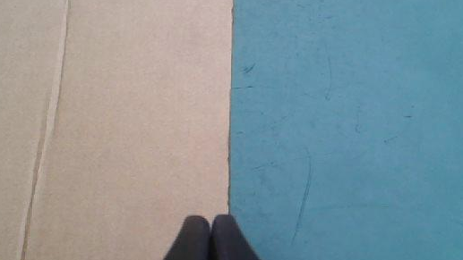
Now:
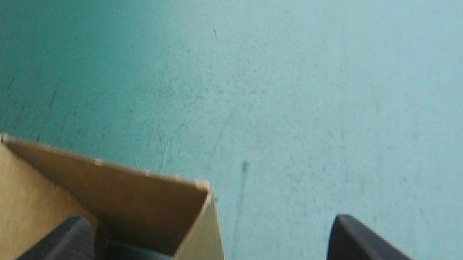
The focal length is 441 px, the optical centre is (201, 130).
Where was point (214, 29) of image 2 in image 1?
out of view
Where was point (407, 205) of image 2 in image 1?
out of view
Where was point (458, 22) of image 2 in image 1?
out of view
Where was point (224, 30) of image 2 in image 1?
out of view
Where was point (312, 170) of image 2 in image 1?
out of view
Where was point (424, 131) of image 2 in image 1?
out of view
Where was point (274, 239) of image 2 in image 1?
out of view
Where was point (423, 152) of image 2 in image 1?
out of view
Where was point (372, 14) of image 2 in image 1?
out of view
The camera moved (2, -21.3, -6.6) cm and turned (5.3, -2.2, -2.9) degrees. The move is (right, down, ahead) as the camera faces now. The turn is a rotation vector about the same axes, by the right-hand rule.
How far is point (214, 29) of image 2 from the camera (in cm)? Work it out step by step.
Same point in image 1: out of view, so can't triangulate
Depth ≈ 44.5 cm
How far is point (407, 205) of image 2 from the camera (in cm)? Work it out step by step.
Same point in image 1: out of view, so can't triangulate
Depth ≈ 36.3 cm
